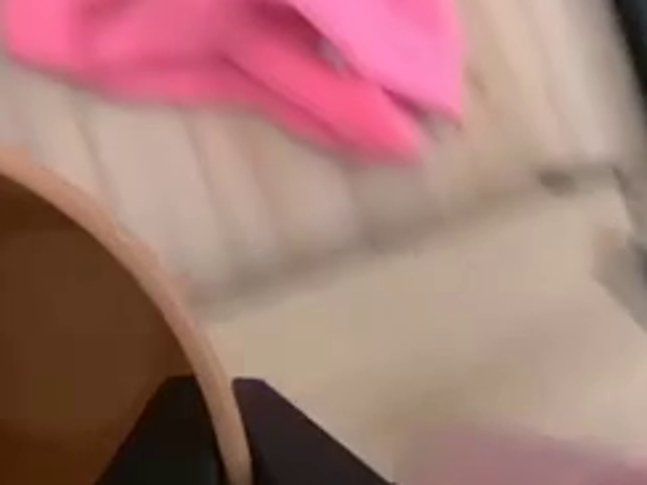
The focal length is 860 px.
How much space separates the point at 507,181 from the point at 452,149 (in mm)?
28

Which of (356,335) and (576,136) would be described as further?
(576,136)

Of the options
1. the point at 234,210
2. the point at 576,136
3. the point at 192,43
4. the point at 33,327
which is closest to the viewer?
the point at 33,327

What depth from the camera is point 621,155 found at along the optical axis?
0.397 metres

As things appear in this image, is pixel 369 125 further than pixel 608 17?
No

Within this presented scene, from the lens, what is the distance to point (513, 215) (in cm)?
33.9

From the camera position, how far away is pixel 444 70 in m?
0.358

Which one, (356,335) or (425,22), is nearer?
(356,335)

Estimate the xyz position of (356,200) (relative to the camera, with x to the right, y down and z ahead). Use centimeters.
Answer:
(1.2, -1.7, 36.6)

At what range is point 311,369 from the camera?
0.317 metres

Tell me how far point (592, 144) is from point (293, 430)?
0.330m

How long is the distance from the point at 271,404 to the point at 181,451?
18 millimetres

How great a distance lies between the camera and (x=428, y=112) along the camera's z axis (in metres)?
0.357

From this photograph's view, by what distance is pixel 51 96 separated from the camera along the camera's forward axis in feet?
1.091

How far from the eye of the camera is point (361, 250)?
36.6cm

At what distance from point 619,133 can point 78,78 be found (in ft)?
0.753

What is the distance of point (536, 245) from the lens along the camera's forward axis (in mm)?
341

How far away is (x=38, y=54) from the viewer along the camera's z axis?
31.8 centimetres

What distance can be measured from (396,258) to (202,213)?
0.080 metres

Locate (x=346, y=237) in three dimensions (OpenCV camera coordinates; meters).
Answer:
(0.007, -0.002, 0.364)

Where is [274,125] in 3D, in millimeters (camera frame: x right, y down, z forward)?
(-22, -48, 356)

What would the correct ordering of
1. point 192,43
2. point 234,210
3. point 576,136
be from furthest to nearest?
point 576,136
point 234,210
point 192,43

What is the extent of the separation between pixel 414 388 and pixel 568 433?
0.063 meters
